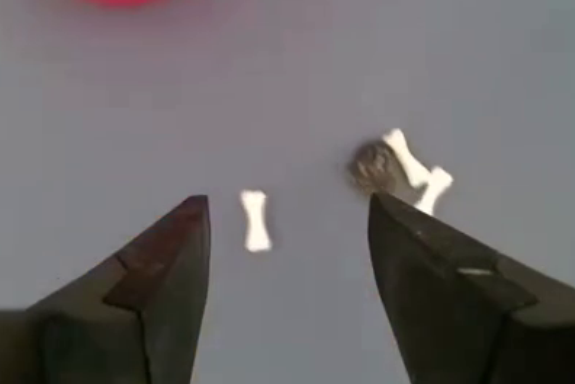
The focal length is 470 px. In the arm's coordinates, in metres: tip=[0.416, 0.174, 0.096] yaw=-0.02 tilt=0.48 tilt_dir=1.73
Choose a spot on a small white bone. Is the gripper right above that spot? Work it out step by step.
Small white bone: at (253, 197)
Spot straight below the gripper: (289, 213)
Offset right in the picture ≈ -0.015 m
Offset up in the picture ≈ 0.007 m
Picture right, in the arm's axes = (cos(yaw), sin(yaw)) = (cos(-0.02), sin(-0.02)) = (1.000, -0.020)
Picture up, in the arm's axes = (-sin(yaw), cos(yaw)) = (0.020, 1.000)
Move = offset right · picture right + offset up · picture up = -0.015 · (1.000, -0.020) + 0.007 · (0.020, 1.000) = (-0.015, 0.007) m
Goal = tip + move = (0.416, 0.174) + (-0.015, 0.007) = (0.401, 0.181) m
Distance to move = √((-0.015)² + 0.007²) = 0.017 m
Lined up (within 0.02 m)? 0.017 < 0.02, so yes
